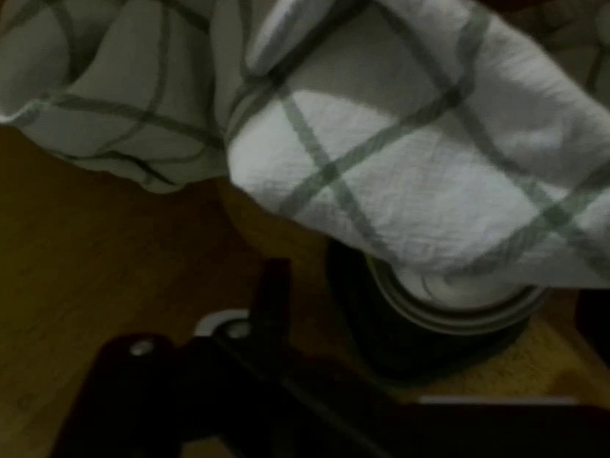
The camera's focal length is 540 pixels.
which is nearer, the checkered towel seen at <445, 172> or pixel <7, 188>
The checkered towel seen at <445, 172>
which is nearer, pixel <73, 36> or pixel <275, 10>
Pixel <275, 10>
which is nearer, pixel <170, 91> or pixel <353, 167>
Pixel <353, 167>
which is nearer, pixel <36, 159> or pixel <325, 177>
Pixel <325, 177>
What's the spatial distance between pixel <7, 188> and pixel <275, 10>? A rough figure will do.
118 millimetres
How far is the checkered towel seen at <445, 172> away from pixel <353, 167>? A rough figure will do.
22 millimetres
